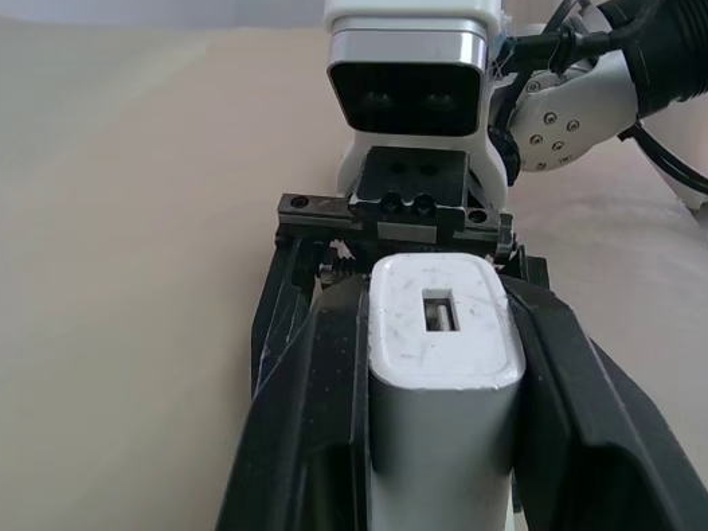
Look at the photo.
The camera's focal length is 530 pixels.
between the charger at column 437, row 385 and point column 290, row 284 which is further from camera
point column 290, row 284
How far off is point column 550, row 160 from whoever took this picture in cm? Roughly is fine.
approx. 24 centimeters
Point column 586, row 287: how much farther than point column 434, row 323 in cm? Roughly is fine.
approx. 15 centimeters
